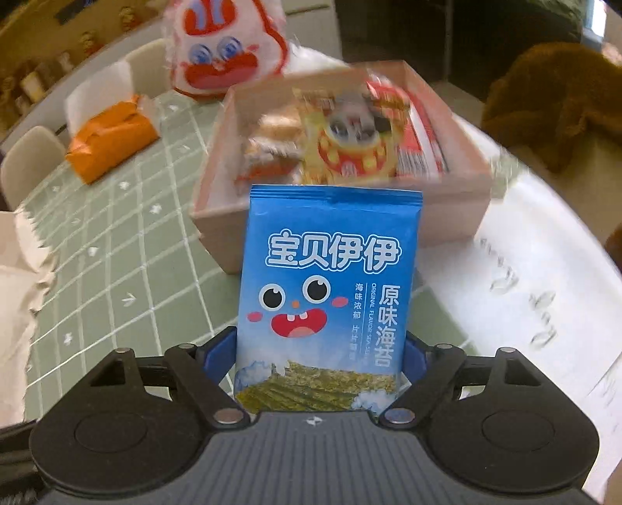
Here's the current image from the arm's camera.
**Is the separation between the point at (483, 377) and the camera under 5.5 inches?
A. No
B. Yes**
B. Yes

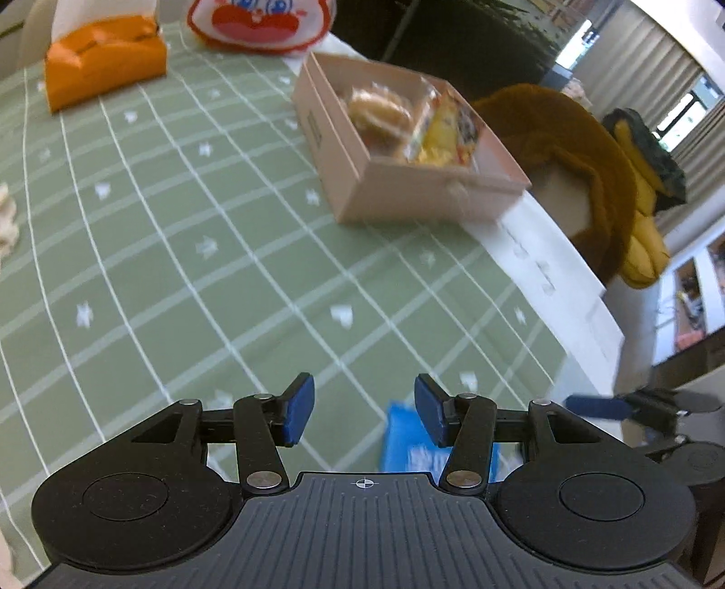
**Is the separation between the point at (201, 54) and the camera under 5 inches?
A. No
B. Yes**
A. No

